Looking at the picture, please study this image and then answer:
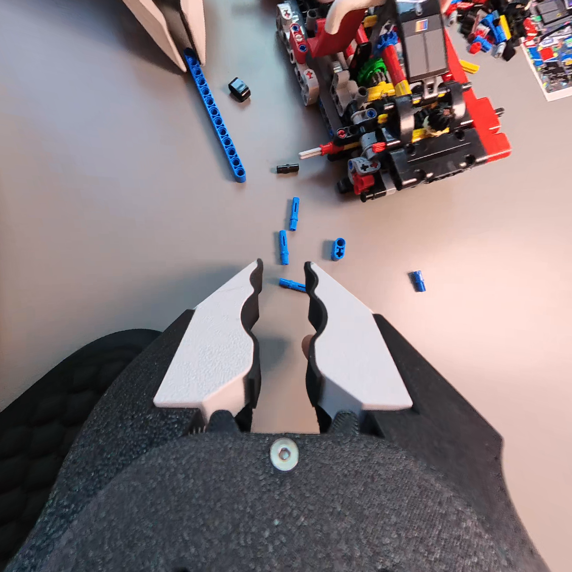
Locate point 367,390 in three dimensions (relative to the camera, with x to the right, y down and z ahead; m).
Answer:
(0.022, 0.029, 0.066)

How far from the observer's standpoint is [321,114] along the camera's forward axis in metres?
0.18

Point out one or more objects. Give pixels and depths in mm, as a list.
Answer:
- black pin (287, 168): 172 mm
- blue connector (338, 249): 167 mm
- sticker sheet (550, 62): 211 mm
- short blue pin (291, 284): 163 mm

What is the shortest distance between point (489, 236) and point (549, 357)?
101mm

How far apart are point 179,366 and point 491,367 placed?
0.21m

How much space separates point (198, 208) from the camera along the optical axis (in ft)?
0.55

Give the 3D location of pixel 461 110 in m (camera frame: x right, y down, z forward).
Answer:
(0.099, -0.100, 0.136)

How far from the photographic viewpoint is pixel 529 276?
18.7 cm

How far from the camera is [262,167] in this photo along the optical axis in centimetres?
17.6

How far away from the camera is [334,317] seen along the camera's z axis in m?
0.09

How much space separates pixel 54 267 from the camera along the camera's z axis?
154 millimetres

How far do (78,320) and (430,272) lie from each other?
24.4 cm

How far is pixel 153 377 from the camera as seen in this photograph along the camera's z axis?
69mm

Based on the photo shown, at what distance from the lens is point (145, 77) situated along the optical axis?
0.17 m

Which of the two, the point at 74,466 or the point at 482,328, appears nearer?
the point at 74,466

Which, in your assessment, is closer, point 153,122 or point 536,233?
point 153,122

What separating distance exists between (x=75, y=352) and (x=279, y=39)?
0.27 meters

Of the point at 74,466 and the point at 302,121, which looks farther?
the point at 302,121
